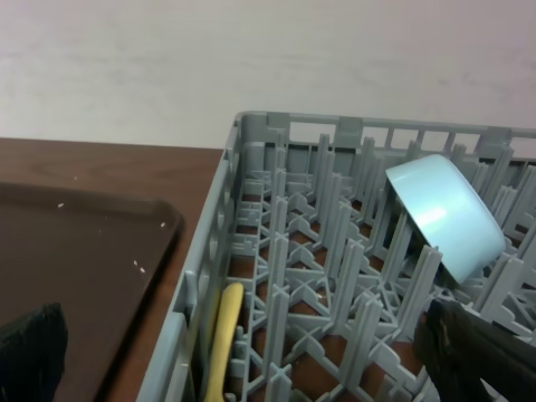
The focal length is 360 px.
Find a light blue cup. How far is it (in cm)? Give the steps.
Position in the image: (456, 222)
Edge pixels: (414, 160), (484, 265)
Size in the image = sqrt((484 - 414)^2 + (265 - 160)^2) = 126 px
Real size ≈ 10.1 cm
Depth = focal length * real size / size in the image = 360 * 10.1 / 126 = 28.9 cm
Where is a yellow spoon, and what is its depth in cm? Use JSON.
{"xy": [232, 296], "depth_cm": 29.2}
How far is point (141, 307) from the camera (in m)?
0.31
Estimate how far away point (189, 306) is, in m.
0.21
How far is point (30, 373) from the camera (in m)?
0.08
